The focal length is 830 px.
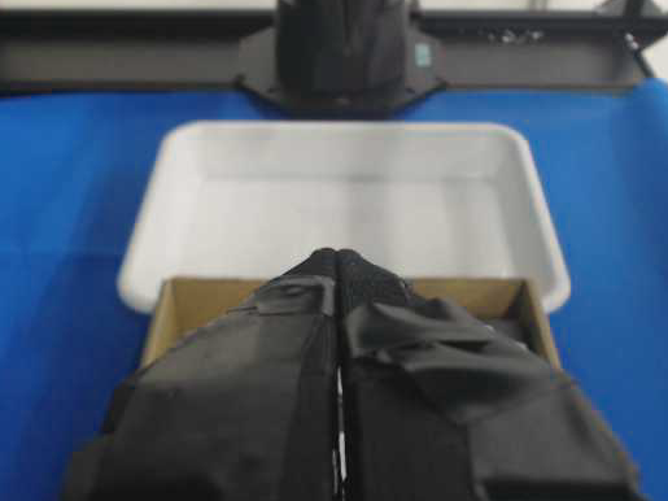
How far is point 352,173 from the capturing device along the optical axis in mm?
654

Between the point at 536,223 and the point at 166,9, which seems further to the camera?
the point at 166,9

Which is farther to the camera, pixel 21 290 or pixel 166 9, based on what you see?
pixel 166 9

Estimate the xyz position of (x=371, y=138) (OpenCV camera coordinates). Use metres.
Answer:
(0.029, -0.087, 0.641)

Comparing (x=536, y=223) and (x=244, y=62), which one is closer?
(x=536, y=223)

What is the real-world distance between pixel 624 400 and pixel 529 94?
14.82 inches

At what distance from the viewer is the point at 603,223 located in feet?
1.979

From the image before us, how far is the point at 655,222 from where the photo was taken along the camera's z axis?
604 mm

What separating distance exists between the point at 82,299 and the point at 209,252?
0.091 meters

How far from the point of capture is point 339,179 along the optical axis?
0.650 meters

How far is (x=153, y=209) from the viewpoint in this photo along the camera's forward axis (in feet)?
1.839

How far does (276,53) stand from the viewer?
0.760m

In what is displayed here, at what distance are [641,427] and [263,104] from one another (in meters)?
0.437

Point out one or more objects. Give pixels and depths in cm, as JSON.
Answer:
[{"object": "cardboard box", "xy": [188, 303], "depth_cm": 47.9}]

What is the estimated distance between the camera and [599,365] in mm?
492

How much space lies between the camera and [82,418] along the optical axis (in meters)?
0.460

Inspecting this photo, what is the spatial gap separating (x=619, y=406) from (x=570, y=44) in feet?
1.638

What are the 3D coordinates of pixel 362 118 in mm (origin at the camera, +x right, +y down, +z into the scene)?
(25, -115, 717)
